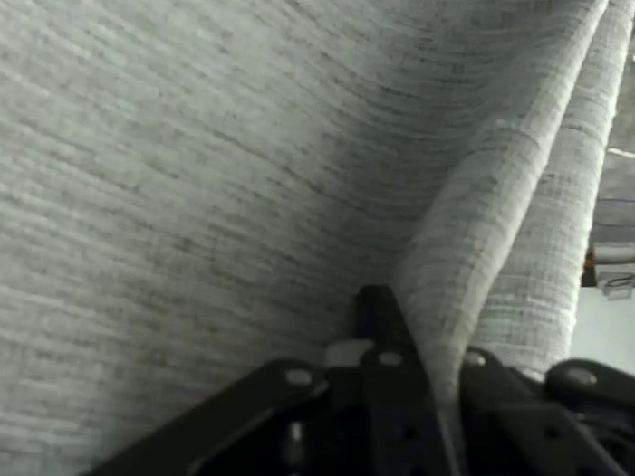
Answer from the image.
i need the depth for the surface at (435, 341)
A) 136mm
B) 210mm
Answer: A)
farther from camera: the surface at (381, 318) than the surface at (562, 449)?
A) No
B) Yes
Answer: B)
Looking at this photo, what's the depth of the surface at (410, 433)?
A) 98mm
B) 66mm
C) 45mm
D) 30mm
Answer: A)
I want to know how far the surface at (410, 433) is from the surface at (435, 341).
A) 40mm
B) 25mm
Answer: A)
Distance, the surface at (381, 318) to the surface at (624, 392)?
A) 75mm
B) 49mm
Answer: B)
